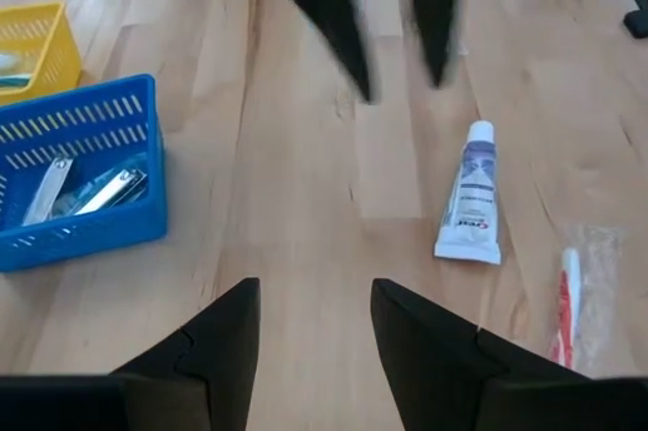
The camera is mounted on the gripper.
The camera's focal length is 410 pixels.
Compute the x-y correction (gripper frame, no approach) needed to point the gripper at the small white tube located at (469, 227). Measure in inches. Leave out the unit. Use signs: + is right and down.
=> [4.1, 1.1]
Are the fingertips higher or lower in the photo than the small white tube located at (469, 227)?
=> lower
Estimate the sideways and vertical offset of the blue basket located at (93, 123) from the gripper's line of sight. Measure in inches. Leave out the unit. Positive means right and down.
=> [-6.0, -1.1]
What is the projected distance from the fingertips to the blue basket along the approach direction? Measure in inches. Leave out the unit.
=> 8.4
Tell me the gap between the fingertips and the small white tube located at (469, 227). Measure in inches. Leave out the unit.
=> 6.8
